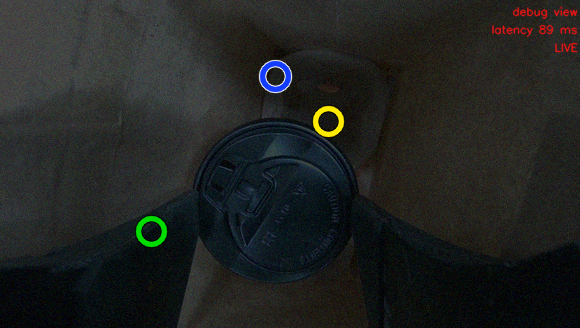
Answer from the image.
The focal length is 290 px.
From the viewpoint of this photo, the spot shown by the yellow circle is 27 cm away.
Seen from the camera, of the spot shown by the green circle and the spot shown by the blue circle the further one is the spot shown by the blue circle.
